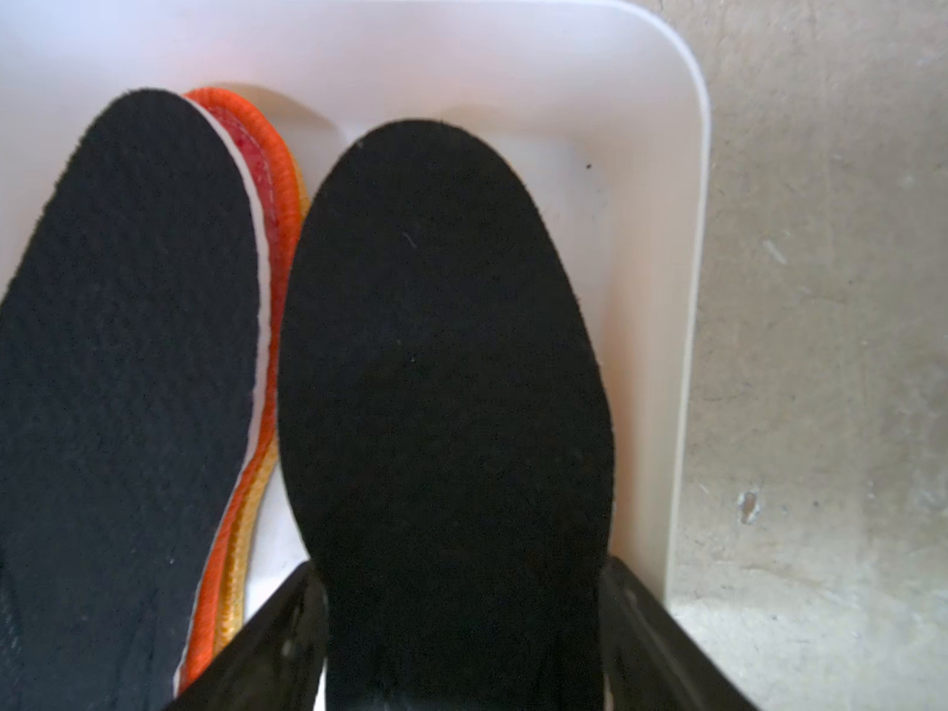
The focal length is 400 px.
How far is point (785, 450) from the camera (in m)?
0.122
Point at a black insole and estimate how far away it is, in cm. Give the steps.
Position in the image: (445, 435)
Edges: (279, 415), (609, 415)
Apparent size = 609 - 279 = 330 px
Real size: about 7.6 cm
Distance from the camera = focal length * real size / apparent size = 400 * 7.6 / 330 = 9.2 cm
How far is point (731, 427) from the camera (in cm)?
12.3
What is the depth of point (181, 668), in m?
0.100
